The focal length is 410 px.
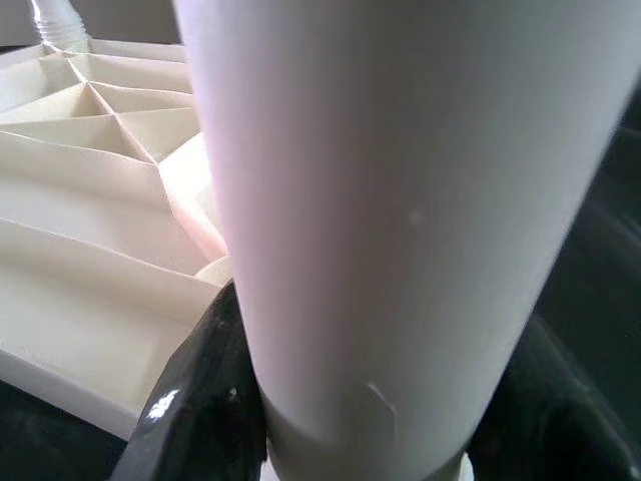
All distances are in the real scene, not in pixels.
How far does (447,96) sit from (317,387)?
3.9cm

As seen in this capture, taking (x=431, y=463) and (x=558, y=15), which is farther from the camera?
(x=431, y=463)

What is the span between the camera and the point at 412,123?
0.041 metres

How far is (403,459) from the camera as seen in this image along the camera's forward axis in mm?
56

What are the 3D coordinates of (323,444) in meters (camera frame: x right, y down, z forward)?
(0.000, 0.030, 0.058)

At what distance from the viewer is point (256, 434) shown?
0.203 feet

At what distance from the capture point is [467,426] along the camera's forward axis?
5.8 centimetres

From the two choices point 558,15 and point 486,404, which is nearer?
point 558,15

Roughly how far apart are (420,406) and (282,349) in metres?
0.019

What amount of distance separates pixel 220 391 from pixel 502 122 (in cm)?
5.0

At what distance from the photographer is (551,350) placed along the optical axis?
0.059 m

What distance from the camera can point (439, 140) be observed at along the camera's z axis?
42mm

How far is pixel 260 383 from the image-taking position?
0.061 metres

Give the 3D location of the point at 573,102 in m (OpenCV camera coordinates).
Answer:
(0.027, -0.014, 0.042)

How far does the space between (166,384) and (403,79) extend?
0.172 ft

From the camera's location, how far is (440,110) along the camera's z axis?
0.040 m

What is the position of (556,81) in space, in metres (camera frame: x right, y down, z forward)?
(0.024, -0.016, 0.040)

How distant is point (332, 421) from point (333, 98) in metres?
0.042

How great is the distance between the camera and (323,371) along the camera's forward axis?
0.171ft
